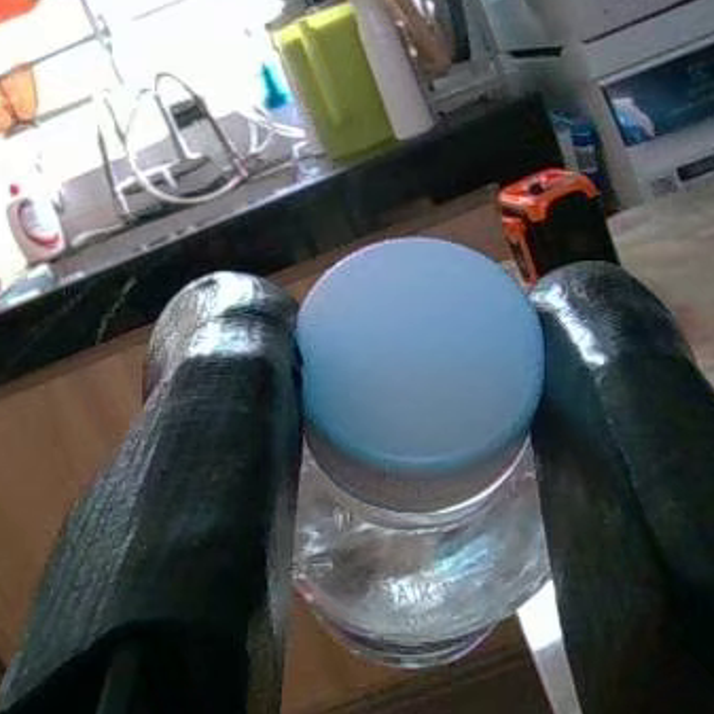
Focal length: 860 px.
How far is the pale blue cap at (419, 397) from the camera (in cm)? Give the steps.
Actual size ≈ 3.1 cm
Opposite edges: (419, 238), (419, 507)
Size in the image = 507 - 238 = 269 px
Depth = focal length · actual size / size in the image = 860 · 3.1 / 269 = 9.9 cm
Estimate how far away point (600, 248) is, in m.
0.605
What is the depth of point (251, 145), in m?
1.533
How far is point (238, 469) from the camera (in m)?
0.066
